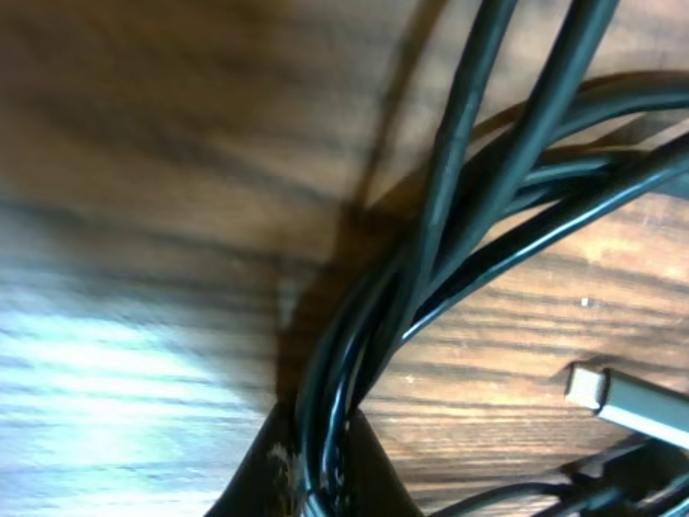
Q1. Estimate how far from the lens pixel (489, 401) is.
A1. 115 mm

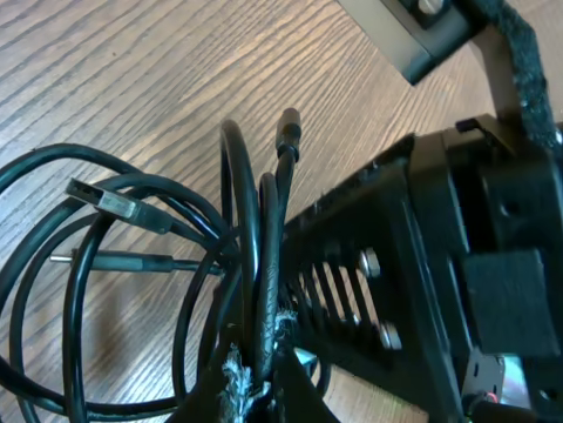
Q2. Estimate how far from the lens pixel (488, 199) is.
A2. 86 mm

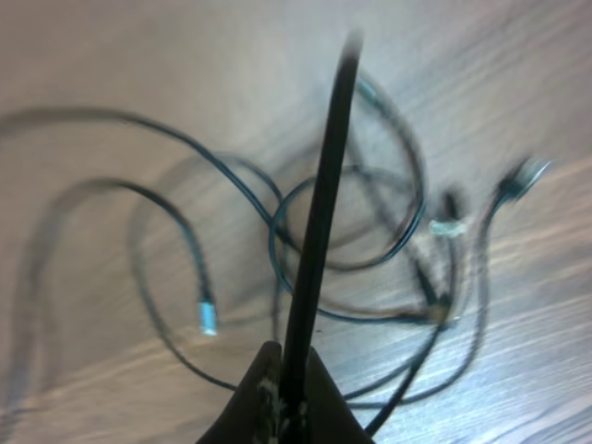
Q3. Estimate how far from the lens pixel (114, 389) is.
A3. 323 mm

